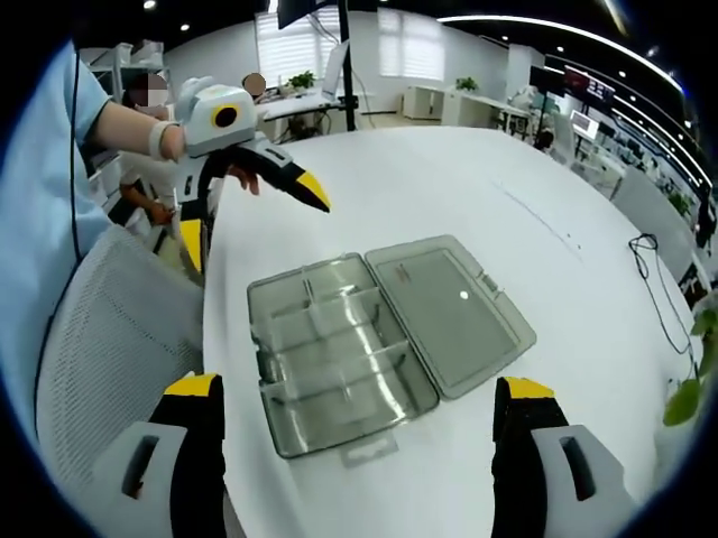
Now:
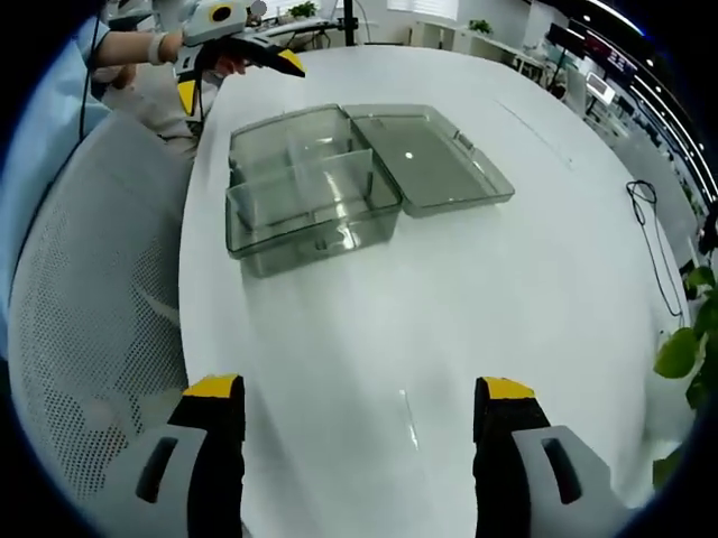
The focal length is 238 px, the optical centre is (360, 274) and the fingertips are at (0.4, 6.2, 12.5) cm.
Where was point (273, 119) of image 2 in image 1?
[292, 271]
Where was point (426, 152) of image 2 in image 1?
[452, 304]
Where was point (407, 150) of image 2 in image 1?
[434, 306]
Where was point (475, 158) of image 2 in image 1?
[499, 303]
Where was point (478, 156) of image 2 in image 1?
[502, 300]
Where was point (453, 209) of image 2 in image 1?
[485, 377]
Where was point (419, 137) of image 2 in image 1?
[442, 280]
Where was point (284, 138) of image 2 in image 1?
[305, 291]
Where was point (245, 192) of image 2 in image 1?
[280, 389]
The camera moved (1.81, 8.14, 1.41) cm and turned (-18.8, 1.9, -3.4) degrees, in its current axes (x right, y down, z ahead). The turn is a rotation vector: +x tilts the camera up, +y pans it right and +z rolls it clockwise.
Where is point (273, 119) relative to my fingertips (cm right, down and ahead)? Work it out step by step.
In image 1: (292, 271)
Lens distortion: too large to triangulate
Estimated depth ≈ 19.4 cm
Right of the camera ≈ -8.9 cm
Down from the camera ≈ -15.9 cm
From the fingertips = (right, down, depth) - fingertips = (-8.9, -15.9, 19.4) - (0.4, 6.2, 12.5) = (-9.3, -22.1, 6.9) cm
Between the fingers? no
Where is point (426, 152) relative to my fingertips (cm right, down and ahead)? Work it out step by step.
In image 1: (452, 304)
Lens distortion: too large to triangulate
Estimated depth ≈ 19.9 cm
Right of the camera ≈ 6.4 cm
Down from the camera ≈ -11.5 cm
From the fingertips = (right, down, depth) - fingertips = (6.4, -11.5, 19.9) - (0.4, 6.2, 12.5) = (6.0, -17.7, 7.4) cm
Between the fingers? no
